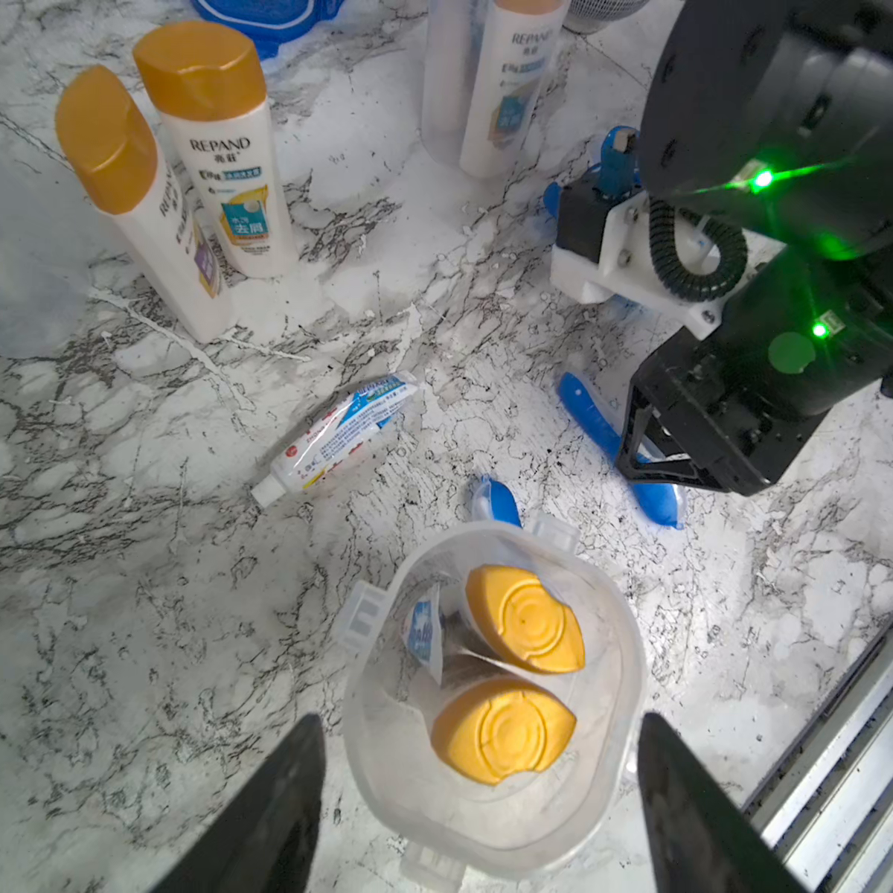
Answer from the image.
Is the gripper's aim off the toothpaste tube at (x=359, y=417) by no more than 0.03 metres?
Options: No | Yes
No
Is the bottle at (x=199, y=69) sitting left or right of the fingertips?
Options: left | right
left
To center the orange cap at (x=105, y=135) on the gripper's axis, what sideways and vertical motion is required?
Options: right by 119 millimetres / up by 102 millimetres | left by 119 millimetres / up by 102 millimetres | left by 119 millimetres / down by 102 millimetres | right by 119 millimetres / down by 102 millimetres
left by 119 millimetres / up by 102 millimetres
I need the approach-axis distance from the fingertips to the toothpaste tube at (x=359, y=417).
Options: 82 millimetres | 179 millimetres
179 millimetres
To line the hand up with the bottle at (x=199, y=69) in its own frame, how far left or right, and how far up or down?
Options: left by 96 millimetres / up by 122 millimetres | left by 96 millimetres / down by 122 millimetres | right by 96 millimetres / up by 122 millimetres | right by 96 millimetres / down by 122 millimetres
left by 96 millimetres / up by 122 millimetres
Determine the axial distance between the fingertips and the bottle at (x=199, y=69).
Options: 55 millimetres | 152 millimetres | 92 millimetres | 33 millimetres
152 millimetres
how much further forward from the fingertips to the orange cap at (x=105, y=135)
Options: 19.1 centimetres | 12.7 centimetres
12.7 centimetres
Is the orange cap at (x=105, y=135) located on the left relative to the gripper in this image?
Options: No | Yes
Yes
